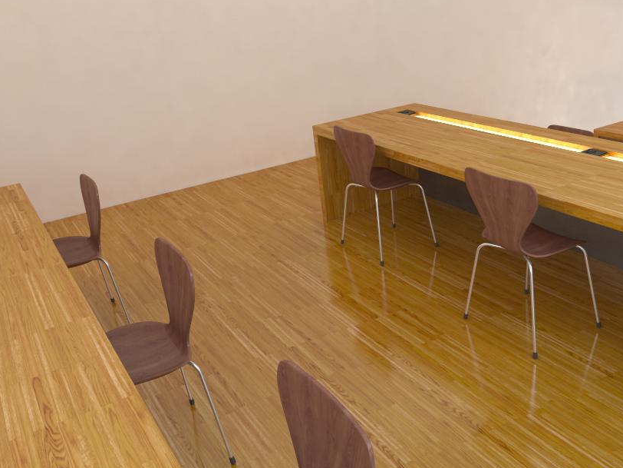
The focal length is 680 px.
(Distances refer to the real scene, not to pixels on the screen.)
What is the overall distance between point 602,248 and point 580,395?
1.15m

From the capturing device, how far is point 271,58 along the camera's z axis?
535cm

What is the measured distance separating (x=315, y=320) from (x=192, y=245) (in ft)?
4.34

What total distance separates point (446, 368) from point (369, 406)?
37cm

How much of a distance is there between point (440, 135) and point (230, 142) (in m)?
2.28

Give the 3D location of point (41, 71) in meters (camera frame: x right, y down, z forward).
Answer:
(-1.80, -1.09, 4.61)

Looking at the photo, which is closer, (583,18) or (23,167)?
(23,167)

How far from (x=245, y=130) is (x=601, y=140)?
2987 millimetres

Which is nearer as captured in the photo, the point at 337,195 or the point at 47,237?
the point at 47,237

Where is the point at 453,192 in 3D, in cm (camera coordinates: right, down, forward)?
(89, -26, 422)

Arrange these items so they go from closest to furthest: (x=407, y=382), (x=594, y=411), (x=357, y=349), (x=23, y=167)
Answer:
(x=594, y=411) < (x=407, y=382) < (x=357, y=349) < (x=23, y=167)

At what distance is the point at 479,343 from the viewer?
274 cm

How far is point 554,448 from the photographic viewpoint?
213 cm

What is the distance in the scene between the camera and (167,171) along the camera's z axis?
521 centimetres

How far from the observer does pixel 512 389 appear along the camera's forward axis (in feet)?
7.99

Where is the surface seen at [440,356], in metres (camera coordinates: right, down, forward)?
(0.51, 0.49, 2.69)

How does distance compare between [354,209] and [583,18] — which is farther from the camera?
[583,18]

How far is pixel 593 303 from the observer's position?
8.90ft

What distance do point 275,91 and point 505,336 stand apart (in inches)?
129

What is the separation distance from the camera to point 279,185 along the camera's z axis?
509 cm

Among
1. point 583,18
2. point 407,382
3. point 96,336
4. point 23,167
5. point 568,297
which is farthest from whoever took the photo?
point 583,18

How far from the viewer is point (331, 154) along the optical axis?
4.14 m

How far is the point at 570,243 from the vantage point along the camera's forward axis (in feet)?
8.59
